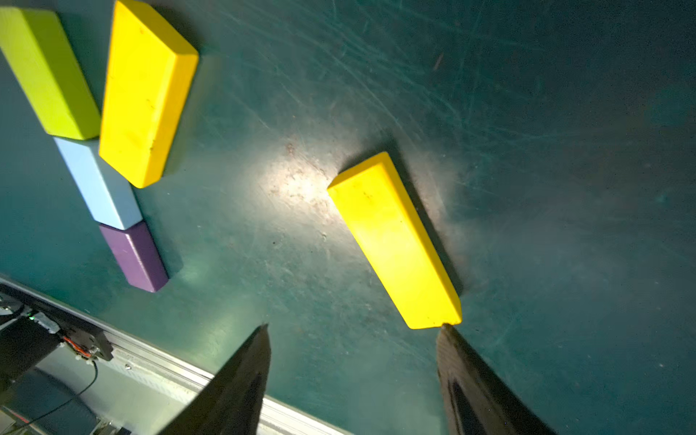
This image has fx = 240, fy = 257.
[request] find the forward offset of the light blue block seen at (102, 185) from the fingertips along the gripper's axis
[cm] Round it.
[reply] Something like 8 cm.
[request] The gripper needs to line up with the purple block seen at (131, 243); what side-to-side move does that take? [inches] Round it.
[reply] Close to 6 in left.
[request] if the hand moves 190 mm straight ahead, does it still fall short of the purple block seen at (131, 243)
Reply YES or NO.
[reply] NO.
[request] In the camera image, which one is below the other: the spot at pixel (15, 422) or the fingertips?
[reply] The spot at pixel (15, 422) appears below the fingertips in the camera image.
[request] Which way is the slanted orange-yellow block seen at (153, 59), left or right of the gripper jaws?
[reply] Hmm, left.
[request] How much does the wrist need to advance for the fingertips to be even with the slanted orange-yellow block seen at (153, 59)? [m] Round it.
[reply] Looks like 0.06 m.
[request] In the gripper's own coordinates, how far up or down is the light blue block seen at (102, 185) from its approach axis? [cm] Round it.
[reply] The up/down move of the end effector in its own frame that lines it up with the light blue block seen at (102, 185) is 3 cm up.
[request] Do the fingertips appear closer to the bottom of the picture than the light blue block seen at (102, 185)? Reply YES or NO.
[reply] YES.
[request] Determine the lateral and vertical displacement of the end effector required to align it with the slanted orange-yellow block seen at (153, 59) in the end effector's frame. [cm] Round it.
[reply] It's 9 cm left and 9 cm up in the gripper's frame.
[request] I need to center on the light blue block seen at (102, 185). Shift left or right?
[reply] Left.
